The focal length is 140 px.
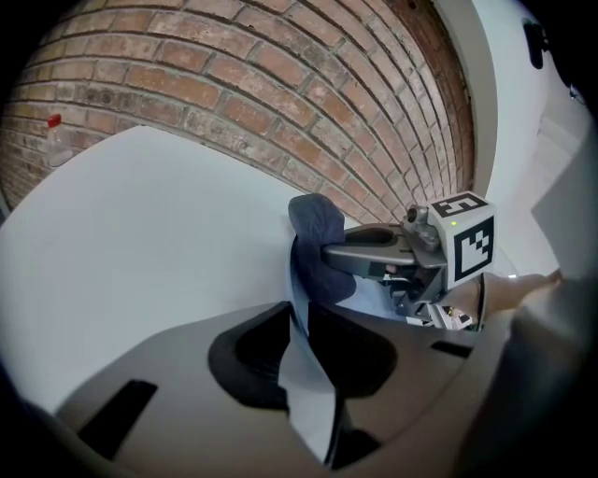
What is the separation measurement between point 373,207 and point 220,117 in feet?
1.813

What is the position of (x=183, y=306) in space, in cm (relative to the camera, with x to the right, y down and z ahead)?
(-9.7, 5.9, 9.1)

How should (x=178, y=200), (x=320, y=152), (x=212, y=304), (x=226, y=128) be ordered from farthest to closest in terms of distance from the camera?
1. (x=320, y=152)
2. (x=226, y=128)
3. (x=178, y=200)
4. (x=212, y=304)

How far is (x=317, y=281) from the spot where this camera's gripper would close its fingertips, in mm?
48

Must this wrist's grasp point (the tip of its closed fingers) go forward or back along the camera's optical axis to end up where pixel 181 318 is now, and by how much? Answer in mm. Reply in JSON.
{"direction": "back", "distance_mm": 25}

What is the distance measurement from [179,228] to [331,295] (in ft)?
0.610

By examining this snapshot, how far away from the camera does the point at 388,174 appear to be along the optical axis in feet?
1.322

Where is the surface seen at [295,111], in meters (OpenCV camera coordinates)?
(-0.008, -0.262, 0.236)

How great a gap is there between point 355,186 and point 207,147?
16.32 inches

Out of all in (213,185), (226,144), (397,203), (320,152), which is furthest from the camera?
(397,203)

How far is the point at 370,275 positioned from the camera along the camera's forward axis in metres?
0.137

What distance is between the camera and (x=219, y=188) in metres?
0.197

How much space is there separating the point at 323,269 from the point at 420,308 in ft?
0.473

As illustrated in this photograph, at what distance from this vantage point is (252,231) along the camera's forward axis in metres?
0.195

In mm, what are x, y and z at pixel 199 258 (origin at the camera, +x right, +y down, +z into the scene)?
(-101, 21, 124)

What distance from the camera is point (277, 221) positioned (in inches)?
9.58

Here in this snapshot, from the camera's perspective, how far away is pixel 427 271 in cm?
10.4

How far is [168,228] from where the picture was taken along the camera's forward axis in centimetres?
11.5

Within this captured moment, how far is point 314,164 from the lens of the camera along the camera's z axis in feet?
1.111

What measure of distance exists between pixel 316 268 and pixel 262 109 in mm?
313

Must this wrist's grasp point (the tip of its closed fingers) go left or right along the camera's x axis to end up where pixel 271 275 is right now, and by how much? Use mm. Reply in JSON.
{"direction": "left", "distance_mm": 44}

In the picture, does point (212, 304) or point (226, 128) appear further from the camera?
point (226, 128)

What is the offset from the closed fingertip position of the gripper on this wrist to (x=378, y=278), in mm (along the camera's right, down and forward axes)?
(75, -9, 24)

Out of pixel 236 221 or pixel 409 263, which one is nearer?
pixel 409 263

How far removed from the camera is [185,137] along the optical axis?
0.693ft

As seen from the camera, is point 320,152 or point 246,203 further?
point 320,152

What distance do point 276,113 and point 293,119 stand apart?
0.131 ft
